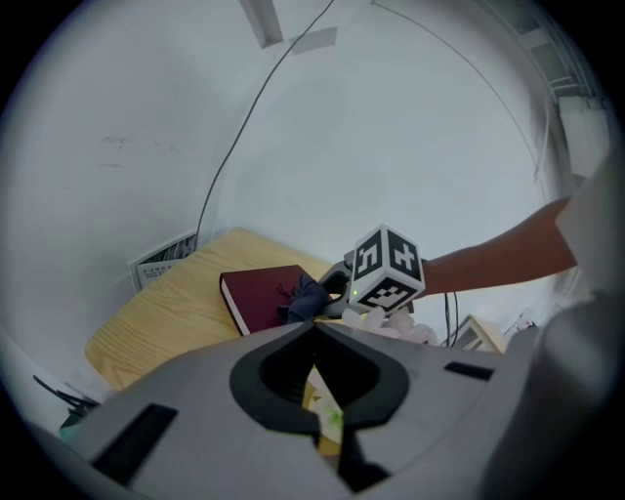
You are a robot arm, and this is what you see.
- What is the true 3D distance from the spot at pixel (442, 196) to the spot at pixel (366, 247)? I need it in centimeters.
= 68.6
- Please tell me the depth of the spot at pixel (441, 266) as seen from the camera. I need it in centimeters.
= 15.2
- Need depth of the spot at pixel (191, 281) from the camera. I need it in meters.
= 0.267
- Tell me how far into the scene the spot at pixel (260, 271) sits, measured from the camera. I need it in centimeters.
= 34.3
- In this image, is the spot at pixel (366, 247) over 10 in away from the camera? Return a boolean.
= false
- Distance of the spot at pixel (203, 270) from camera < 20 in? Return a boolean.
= true
